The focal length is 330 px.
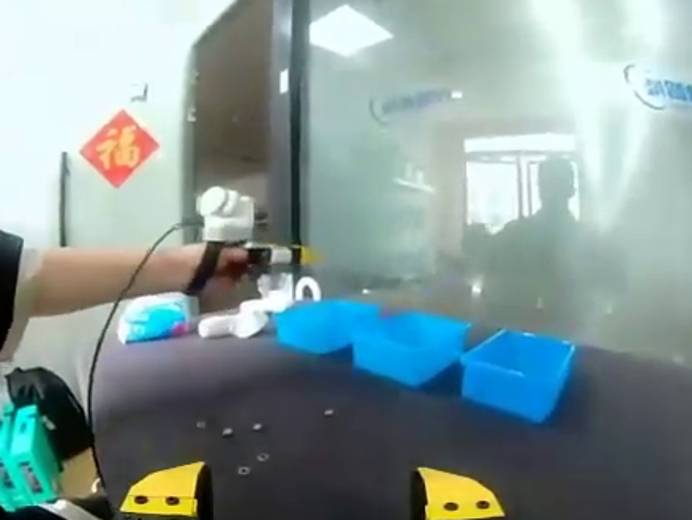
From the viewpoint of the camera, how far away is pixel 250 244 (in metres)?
0.45

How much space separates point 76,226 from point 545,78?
1937mm

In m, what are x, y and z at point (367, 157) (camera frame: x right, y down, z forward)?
(0.060, -0.277, 0.871)

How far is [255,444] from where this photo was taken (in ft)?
0.85

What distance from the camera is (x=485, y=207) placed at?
659 millimetres

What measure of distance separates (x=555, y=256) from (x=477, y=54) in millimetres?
462

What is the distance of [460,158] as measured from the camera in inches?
26.97

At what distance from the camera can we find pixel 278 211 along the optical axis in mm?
1092

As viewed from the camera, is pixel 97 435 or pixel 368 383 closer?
pixel 97 435

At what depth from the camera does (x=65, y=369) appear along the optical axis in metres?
1.24

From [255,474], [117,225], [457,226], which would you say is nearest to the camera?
[255,474]

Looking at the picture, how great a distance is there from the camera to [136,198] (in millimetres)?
1518

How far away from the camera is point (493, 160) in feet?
2.08

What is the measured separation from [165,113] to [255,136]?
2.426 feet

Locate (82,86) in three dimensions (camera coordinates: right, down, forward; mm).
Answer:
(-1374, -1044, 1227)

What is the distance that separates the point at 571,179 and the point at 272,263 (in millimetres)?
561

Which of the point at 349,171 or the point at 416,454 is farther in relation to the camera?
the point at 349,171

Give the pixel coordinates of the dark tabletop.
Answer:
(620, 478)
